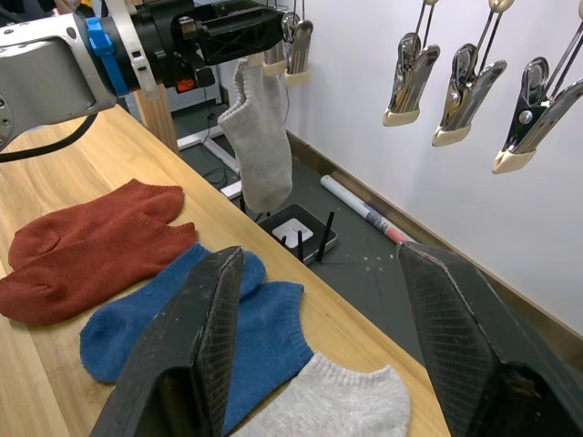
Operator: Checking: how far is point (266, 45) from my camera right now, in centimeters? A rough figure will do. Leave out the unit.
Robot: 25
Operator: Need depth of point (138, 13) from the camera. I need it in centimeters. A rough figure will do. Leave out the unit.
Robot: 22
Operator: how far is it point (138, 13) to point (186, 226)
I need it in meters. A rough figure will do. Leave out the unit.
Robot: 0.22
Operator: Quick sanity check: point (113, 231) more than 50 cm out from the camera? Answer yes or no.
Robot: No.
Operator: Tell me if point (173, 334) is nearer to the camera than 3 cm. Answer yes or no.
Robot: No.
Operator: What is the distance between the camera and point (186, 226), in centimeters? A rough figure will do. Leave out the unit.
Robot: 40
